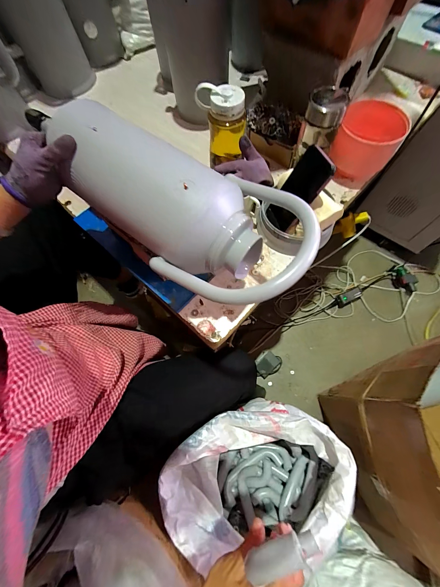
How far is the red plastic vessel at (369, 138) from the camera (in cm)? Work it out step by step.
Edges: (387, 101), (349, 188)
True span ≈ 21.8 cm
Apparent span = √((387 - 349)² + (188 - 101)²) = 95 px
Focal length ≈ 240 px
Depth = focal length × true span / apparent span = 240 × 21.8 / 95 = 55.1 cm
